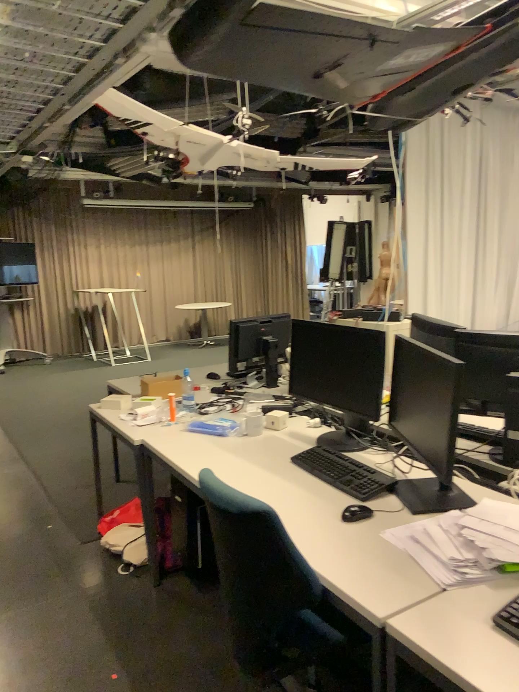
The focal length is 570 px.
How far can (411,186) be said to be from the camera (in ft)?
14.8

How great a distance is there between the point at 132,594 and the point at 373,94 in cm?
234

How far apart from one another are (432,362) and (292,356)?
988 millimetres

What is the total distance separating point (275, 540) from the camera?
1.43 metres

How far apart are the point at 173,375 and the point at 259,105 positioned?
1.88 m

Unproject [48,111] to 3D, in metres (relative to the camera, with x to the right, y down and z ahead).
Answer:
(-0.83, -0.90, 2.26)

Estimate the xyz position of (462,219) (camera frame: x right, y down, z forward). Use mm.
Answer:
(1675, -981, 4719)

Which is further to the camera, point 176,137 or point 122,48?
point 176,137

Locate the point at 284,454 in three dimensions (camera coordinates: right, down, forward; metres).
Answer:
(0.11, 0.48, 2.38)

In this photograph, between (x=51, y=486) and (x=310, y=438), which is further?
(x=51, y=486)

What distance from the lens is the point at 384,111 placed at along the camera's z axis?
179cm

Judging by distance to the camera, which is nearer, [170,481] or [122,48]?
[122,48]

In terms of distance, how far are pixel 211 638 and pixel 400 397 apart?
1256 millimetres

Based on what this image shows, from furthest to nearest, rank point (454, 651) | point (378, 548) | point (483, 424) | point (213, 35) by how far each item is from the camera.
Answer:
1. point (483, 424)
2. point (378, 548)
3. point (454, 651)
4. point (213, 35)

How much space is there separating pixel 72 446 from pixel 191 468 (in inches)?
106

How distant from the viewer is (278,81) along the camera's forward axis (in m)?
1.07

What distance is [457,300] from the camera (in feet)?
15.7

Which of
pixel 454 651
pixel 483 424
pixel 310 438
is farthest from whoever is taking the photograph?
pixel 310 438

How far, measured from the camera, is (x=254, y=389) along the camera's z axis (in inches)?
138

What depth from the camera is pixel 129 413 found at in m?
3.03

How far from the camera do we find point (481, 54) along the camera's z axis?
1453 millimetres

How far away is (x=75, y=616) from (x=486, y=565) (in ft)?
6.10

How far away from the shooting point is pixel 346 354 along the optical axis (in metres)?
2.38
